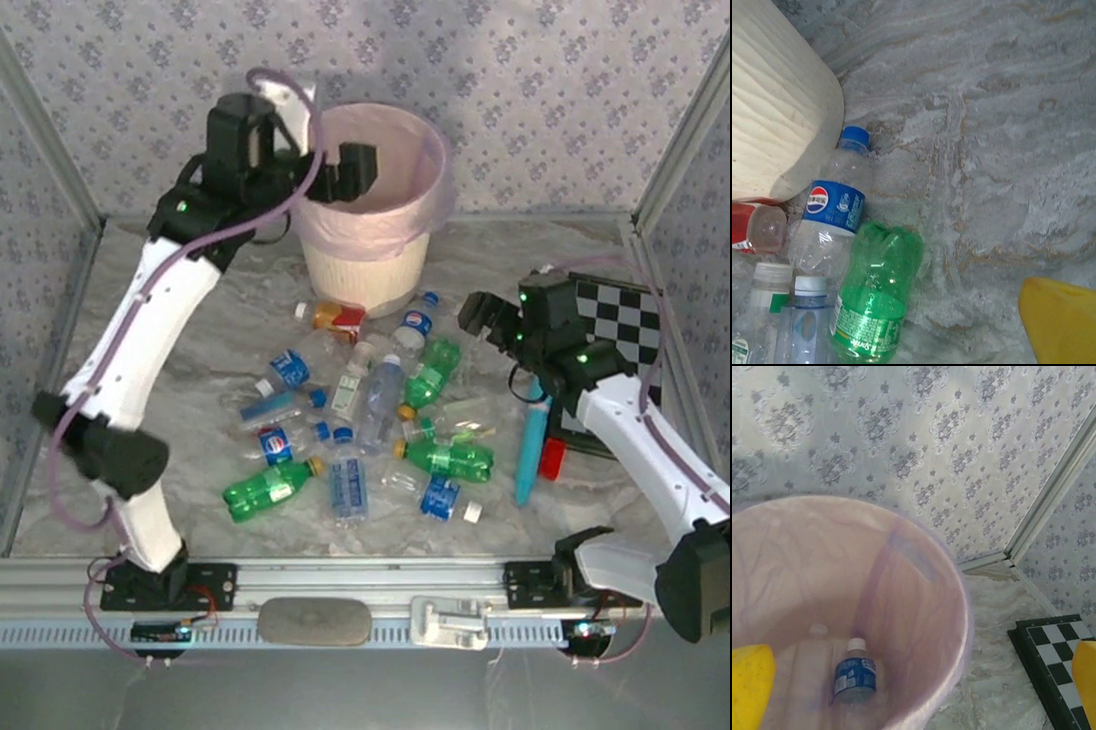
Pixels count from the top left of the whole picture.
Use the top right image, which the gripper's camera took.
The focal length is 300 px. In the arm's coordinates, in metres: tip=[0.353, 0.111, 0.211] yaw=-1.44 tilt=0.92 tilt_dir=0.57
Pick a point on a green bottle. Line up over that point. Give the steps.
Green bottle: pixel (874, 299)
Going straight down, the gripper lands at: (983, 291)
Error right in the image ≈ -0.073 m
Error up in the image ≈ -0.004 m
Image right, in the arm's axes = (cos(yaw), sin(yaw)) = (cos(-1.44), sin(-1.44)) = (0.130, -0.991)
Image up, in the arm's axes = (-sin(yaw), cos(yaw)) = (0.991, 0.130)
Move = error right * image right + error up * image up = -0.073 * (0.130, -0.991) + (-0.004) * (0.991, 0.130) = (-0.013, 0.072) m
Target = tip + move = (0.353, 0.111) + (-0.013, 0.072) = (0.340, 0.183) m
Length of the move = sqrt((-0.013)^2 + 0.072^2) = 0.073 m
Lined up to begin with (within 0.02 m)? 0.073 >= 0.02, so no
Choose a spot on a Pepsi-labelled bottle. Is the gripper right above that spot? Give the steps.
Pepsi-labelled bottle: pixel (830, 216)
Going straight down, the gripper lands at: (983, 291)
Error right in the image ≈ -0.116 m
Error up in the image ≈ 0.069 m
Image right, in the arm's axes = (cos(yaw), sin(yaw)) = (cos(-1.44), sin(-1.44)) = (0.130, -0.991)
Image up, in the arm's axes = (-sin(yaw), cos(yaw)) = (0.991, 0.130)
Move = error right * image right + error up * image up = -0.116 * (0.130, -0.991) + 0.069 * (0.991, 0.130) = (0.053, 0.124) m
Target = tip + move = (0.353, 0.111) + (0.053, 0.124) = (0.406, 0.235) m
Length of the move = sqrt(0.053^2 + 0.124^2) = 0.135 m
Lined up (within 0.02 m)? 0.135 >= 0.02, so no
